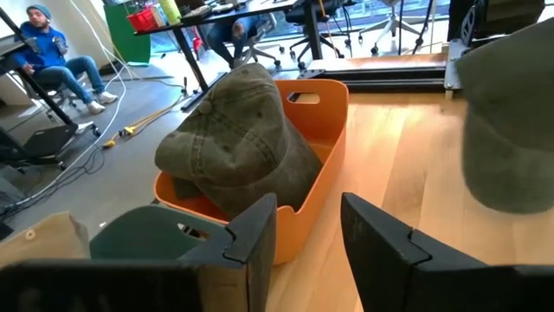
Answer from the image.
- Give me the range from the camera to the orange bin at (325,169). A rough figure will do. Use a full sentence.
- The orange bin at (325,169) appears at a camera distance of 0.4 metres.
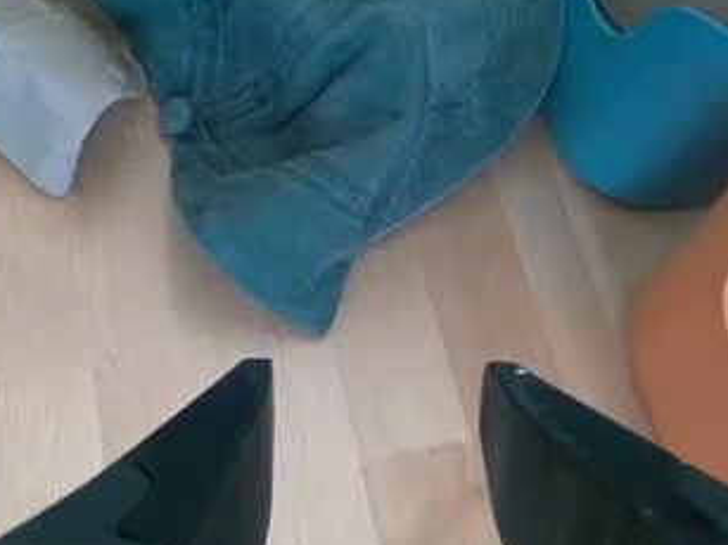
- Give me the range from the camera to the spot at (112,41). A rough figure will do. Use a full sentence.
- The spot at (112,41) appears at a camera distance of 0.3 metres.
